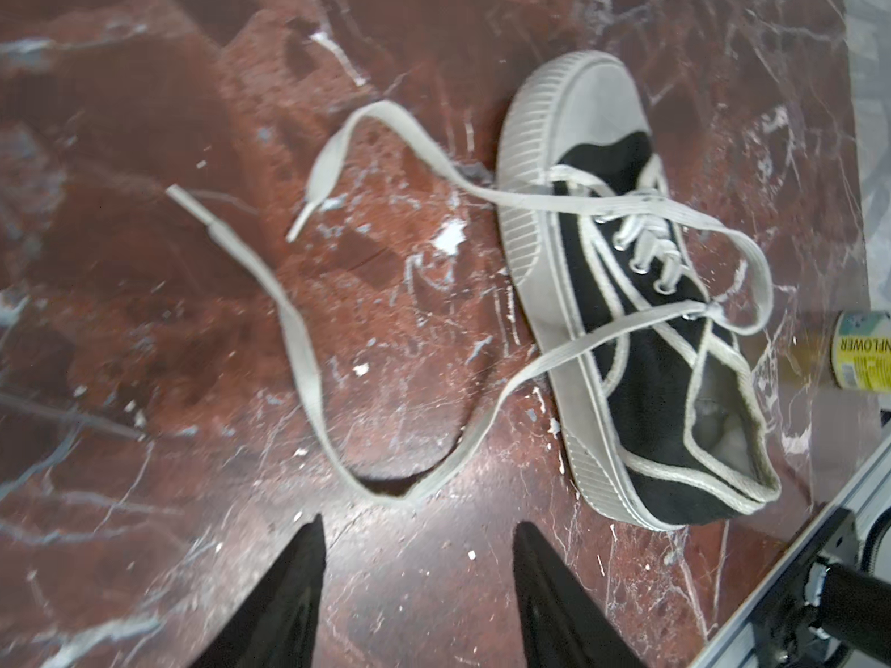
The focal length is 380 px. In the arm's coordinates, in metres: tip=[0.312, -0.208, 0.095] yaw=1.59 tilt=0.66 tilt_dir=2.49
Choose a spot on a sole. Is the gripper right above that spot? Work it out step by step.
Sole: pixel (532, 248)
Spot straight below the gripper: (330, 456)
Gap right in the image ≈ 0.096 m
Gap up in the image ≈ 0.091 m
Image right, in the arm's axes = (cos(yaw), sin(yaw)) = (cos(1.59), sin(1.59)) = (-0.019, 1.000)
Image up, in the arm's axes = (-sin(yaw), cos(yaw)) = (-1.000, -0.019)
Move = gap right × image right + gap up × image up = 0.096 × (-0.019, 1.000) + 0.091 × (-1.000, -0.019) = (-0.093, 0.094) m
Target = tip + move = (0.312, -0.208) + (-0.093, 0.094) = (0.219, -0.114) m
Distance to move = √((-0.093)² + 0.094²) = 0.132 m
Lined up (within 0.02 m)? 0.132 ≥ 0.02, so no
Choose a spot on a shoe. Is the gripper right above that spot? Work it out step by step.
Shoe: pixel (664, 425)
Spot straight below the gripper: (330, 456)
Gap right in the image ≈ 0.135 m
Gap up in the image ≈ 0.011 m
Image right, in the arm's axes = (cos(yaw), sin(yaw)) = (cos(1.59), sin(1.59)) = (-0.019, 1.000)
Image up, in the arm's axes = (-sin(yaw), cos(yaw)) = (-1.000, -0.019)
Move = gap right × image right + gap up × image up = 0.135 × (-0.019, 1.000) + 0.011 × (-1.000, -0.019) = (-0.014, 0.135) m
Target = tip + move = (0.312, -0.208) + (-0.014, 0.135) = (0.298, -0.073) m
Distance to move = √((-0.014)² + 0.135²) = 0.136 m
Lined up (within 0.02 m)? 0.136 ≥ 0.02, so no
